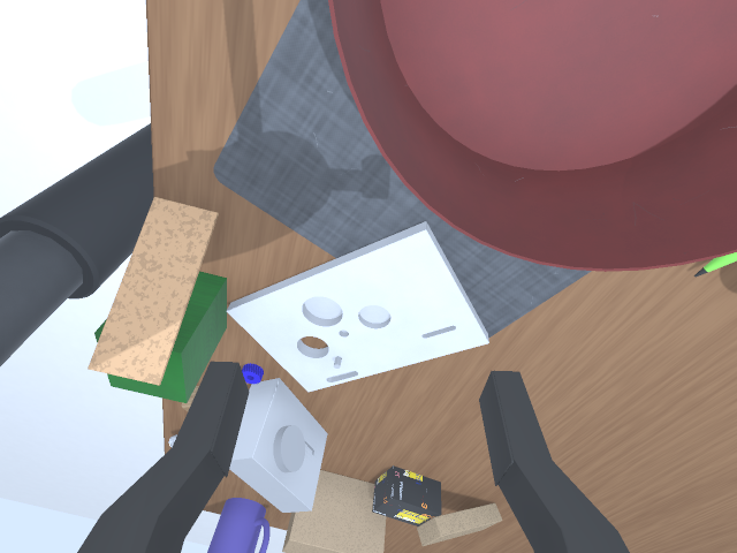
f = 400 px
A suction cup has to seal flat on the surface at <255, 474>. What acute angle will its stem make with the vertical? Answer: 0°
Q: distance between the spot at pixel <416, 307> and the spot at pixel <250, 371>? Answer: 203 millimetres
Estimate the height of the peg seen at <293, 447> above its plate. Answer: 9 millimetres
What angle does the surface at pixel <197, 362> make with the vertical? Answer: 0°
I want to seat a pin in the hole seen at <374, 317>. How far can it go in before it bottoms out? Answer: 7 millimetres
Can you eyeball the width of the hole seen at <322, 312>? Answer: 37 millimetres
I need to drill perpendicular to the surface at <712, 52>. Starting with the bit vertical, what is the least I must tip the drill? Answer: 0°
